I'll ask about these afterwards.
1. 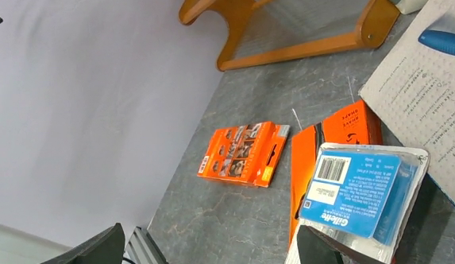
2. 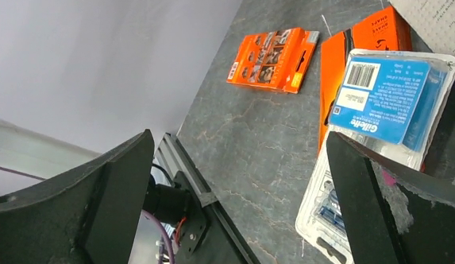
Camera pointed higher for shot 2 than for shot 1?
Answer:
no
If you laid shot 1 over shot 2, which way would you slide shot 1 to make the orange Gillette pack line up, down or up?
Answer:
up
